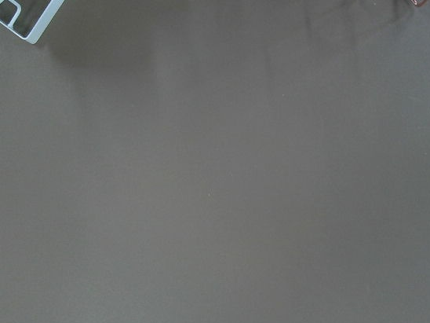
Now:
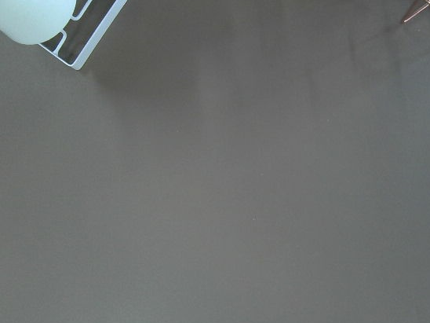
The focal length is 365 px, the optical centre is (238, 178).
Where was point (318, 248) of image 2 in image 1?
[274, 223]
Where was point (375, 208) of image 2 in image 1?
[330, 183]
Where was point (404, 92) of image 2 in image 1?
[359, 66]
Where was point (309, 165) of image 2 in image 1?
[265, 140]
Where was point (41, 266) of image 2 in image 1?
out of view
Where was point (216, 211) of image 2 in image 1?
[173, 187]
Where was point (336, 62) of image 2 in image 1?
[292, 36]
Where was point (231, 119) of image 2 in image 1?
[187, 94]
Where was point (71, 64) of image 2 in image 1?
[25, 38]
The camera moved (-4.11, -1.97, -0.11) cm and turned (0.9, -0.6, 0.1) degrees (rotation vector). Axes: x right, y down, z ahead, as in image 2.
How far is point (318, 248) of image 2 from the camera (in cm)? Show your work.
Match in image 1: (274, 223)
Lens distortion: small
Without the rotation = (274, 223) rotated by (-0.9, 0.6, -0.1) degrees = (278, 229)
Shift in x = 278 - 318 = -40 px
Pixels from centre = 278 - 238 = 40 px
Depth = (focal length * move right - pixels from centre * move ahead) / shift = (365 * (-4.11) - 40 * (-0.11)) / (-40) = (-1500.15 - (-4.4)) / (-40) = -1495.75 / (-40) = 37.4 cm
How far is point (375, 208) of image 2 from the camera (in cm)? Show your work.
Match in image 1: (330, 183)
Lens distortion: small
Without the rotation = (330, 183) rotated by (-0.9, 0.6, -0.1) degrees = (334, 189)
Shift in x = 334 - 375 = -41 px
Pixels from centre = 334 - 238 = 96 px
Depth = (focal length * move right - pixels from centre * move ahead) / shift = (365 * (-4.11) - 96 * (-0.11)) / (-41) = (-1500.15 - (-10.56)) / (-41) = -1489.59 / (-41) = 36.3 cm
